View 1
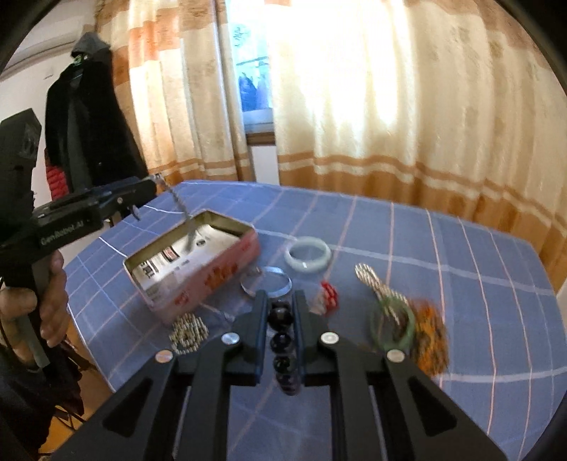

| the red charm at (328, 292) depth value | 26.3cm |
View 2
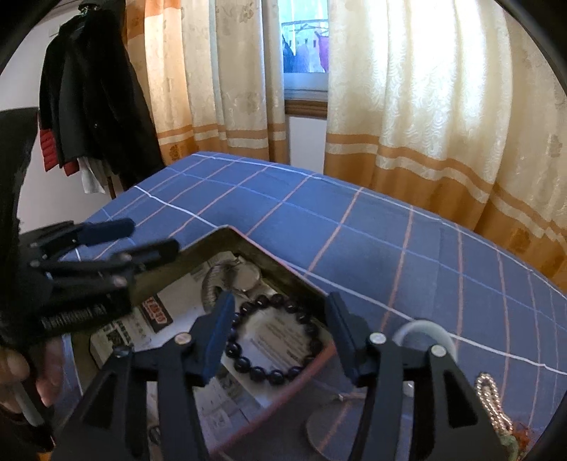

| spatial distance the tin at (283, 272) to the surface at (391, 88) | 53.5cm |
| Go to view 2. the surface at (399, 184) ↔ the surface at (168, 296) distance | 63.9cm |
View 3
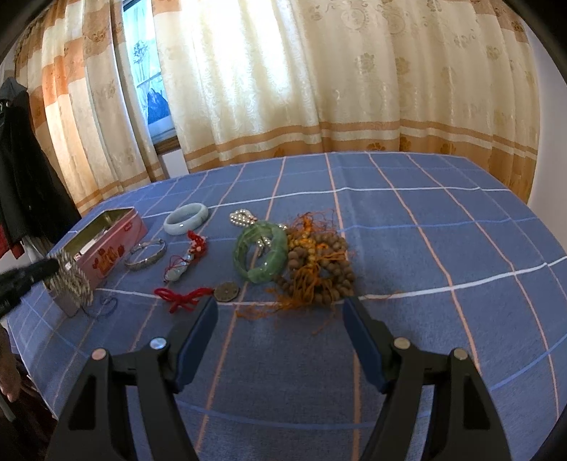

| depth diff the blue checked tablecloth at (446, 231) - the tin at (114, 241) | -5.8cm |
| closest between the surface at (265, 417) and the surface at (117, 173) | The surface at (265, 417) |
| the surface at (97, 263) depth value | 22.5cm |
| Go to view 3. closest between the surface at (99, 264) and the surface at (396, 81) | The surface at (99, 264) |
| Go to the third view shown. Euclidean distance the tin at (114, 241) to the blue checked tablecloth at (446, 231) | 43.4cm |
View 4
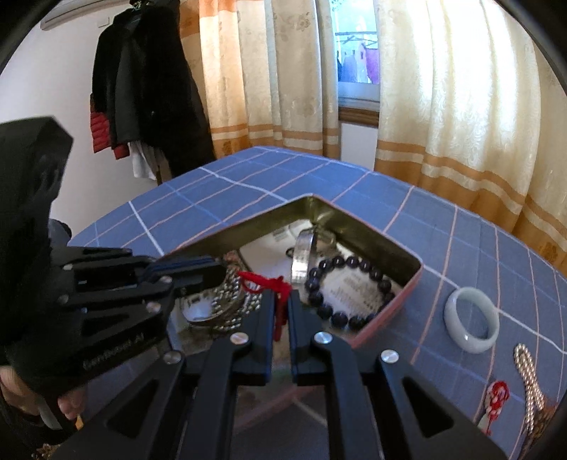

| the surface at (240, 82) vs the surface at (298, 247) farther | The surface at (240, 82) |
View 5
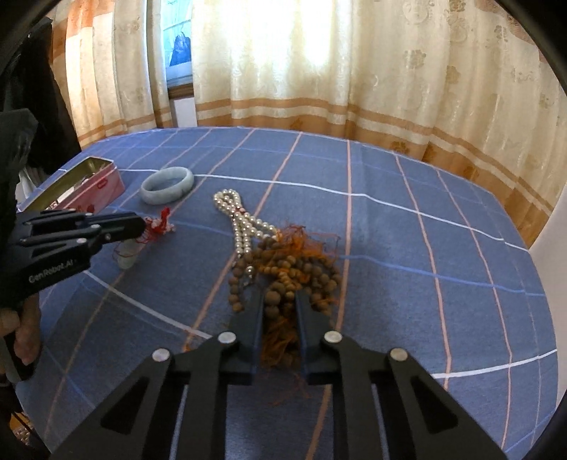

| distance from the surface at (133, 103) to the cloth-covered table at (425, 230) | 102.6cm |
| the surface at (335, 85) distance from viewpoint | 52.5cm |
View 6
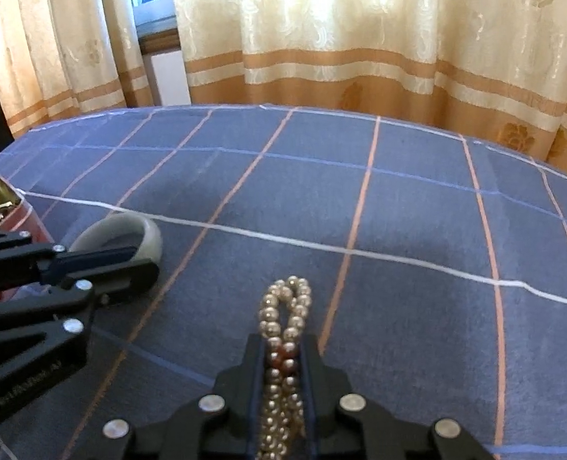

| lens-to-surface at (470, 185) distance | 21.7cm |
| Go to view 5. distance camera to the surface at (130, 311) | 13.1cm |
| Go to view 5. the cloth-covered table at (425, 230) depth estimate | 19.7cm |
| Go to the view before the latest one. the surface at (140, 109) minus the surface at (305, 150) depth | 31.7cm |
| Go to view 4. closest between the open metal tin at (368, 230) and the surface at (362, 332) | The surface at (362, 332) |
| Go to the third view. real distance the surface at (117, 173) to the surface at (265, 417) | 108.9cm |
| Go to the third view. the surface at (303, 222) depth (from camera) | 20.8cm |
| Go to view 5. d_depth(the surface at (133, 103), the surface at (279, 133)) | 23.8cm |
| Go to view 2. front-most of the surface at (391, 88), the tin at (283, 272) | The tin at (283, 272) |
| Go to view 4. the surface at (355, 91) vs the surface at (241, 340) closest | The surface at (241, 340) |
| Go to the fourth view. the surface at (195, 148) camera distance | 94.1cm |
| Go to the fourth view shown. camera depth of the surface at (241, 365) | 6.8cm |
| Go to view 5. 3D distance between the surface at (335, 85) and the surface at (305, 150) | 42.1cm |
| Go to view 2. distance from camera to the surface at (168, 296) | 19.2cm |
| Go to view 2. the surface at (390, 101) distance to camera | 40.5cm |
